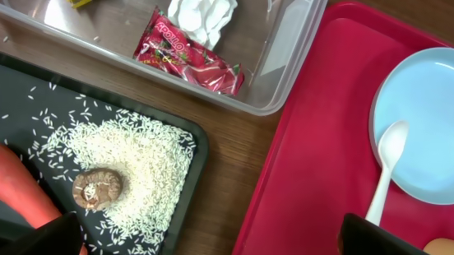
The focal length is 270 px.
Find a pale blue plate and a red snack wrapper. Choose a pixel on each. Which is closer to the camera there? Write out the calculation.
Pale blue plate: pixel (427, 93), depth: about 33.0 cm
Red snack wrapper: pixel (167, 50), depth: about 25.6 cm
Compare the depths: 25.6 < 33.0
Closer to the camera: red snack wrapper
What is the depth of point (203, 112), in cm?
29.8
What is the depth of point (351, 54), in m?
0.321
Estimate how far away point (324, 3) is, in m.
0.214
